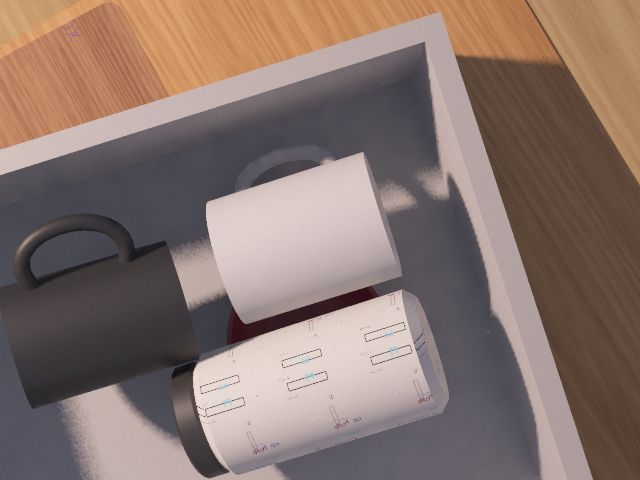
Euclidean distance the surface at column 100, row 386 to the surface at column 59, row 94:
21.1 cm.
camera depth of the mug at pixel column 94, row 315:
75.0 cm.
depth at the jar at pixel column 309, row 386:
75.2 cm.
